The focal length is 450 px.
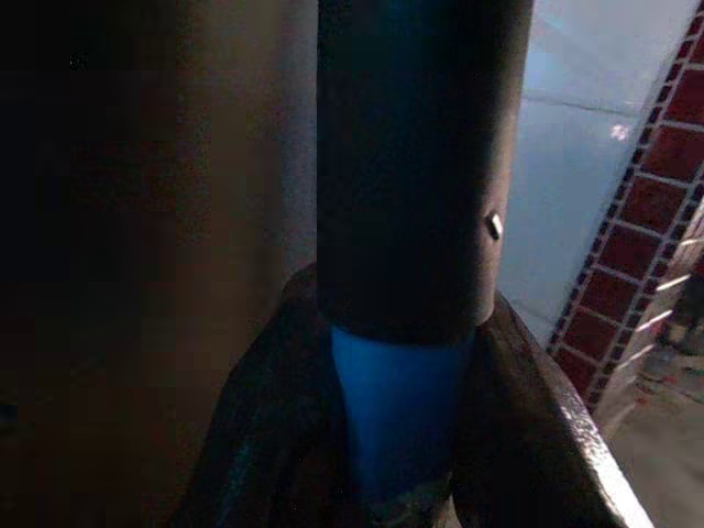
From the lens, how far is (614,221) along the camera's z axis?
0.44 m

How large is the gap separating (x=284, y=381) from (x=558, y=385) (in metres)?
0.04

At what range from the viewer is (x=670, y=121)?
409 mm

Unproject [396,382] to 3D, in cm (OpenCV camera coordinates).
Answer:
(0.6, 1.6, 5.9)

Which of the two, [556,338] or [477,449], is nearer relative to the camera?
[477,449]

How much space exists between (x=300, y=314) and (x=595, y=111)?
0.48 m

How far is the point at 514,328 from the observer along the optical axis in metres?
0.07

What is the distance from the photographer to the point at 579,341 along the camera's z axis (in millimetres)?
472

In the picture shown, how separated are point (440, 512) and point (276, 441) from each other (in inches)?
1.18

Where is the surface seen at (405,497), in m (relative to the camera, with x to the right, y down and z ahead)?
(0.008, 0.034, 0.064)

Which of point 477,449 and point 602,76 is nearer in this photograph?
point 477,449

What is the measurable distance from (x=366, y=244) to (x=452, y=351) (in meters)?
0.02

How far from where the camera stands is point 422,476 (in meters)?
0.06

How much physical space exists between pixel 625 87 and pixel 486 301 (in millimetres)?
477

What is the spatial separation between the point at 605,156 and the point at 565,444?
1.525 ft

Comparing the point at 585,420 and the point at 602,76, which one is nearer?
the point at 585,420

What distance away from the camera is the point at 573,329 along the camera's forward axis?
0.48m

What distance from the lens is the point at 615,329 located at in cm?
44.6

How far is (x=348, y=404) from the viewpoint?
0.06 meters

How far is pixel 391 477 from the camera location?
6.3 cm

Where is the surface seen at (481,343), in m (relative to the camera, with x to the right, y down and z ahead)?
(0.019, 0.012, 0.064)
